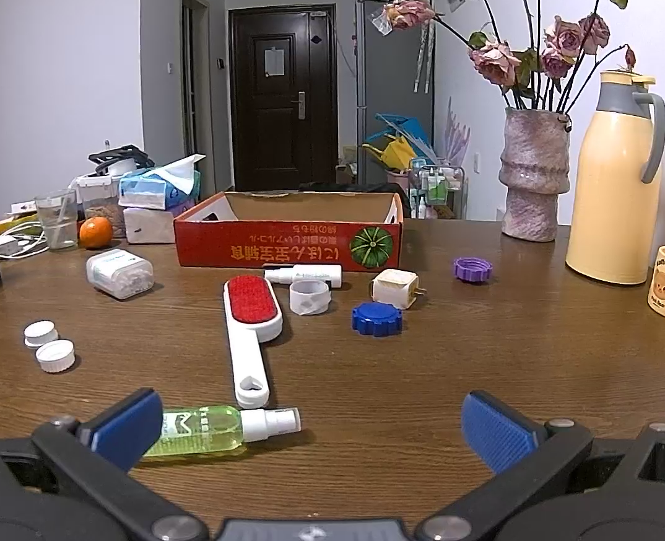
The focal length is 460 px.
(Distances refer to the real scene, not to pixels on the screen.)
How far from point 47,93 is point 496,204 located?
9.821 feet

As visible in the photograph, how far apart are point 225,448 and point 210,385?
94 mm

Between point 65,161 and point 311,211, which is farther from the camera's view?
point 65,161

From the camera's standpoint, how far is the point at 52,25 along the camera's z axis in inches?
97.79

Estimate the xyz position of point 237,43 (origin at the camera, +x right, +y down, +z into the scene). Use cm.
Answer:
(-102.0, -250.3, 455.4)

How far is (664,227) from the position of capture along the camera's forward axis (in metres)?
0.684

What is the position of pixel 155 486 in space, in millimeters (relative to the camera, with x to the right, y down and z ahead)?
(-116, 142, 263)

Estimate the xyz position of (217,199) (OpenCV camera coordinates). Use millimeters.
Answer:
(-205, -127, 801)

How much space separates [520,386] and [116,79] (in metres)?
3.115

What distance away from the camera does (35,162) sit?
9.231 feet

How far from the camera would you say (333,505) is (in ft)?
0.841

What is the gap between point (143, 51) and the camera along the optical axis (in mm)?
2671

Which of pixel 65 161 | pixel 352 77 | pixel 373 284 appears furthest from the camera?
pixel 352 77

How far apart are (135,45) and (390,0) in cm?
179.8

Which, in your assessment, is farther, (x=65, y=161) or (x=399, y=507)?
(x=65, y=161)

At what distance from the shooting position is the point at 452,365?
0.410 metres

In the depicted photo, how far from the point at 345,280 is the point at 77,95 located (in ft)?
9.795

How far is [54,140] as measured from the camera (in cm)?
276.5

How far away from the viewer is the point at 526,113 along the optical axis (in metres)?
0.715

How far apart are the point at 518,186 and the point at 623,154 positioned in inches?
9.36

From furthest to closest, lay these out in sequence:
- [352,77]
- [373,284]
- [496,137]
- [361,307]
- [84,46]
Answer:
[352,77]
[84,46]
[496,137]
[373,284]
[361,307]

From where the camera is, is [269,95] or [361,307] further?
[269,95]

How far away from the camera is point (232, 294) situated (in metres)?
0.490
